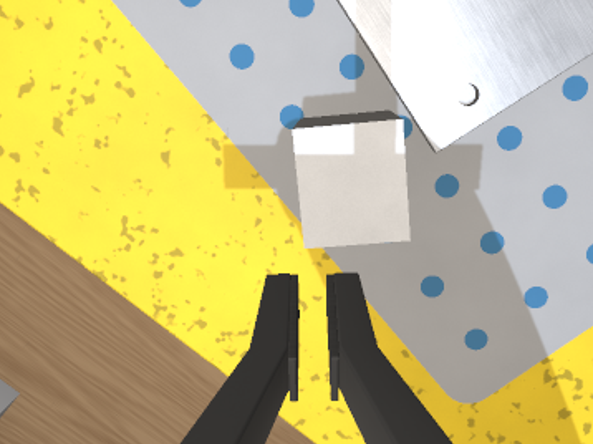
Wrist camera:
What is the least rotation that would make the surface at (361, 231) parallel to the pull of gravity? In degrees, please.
90 degrees
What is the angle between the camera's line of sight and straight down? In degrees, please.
16 degrees
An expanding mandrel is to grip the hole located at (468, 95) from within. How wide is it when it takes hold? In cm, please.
1.0 cm
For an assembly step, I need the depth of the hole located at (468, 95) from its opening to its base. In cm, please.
0.7 cm
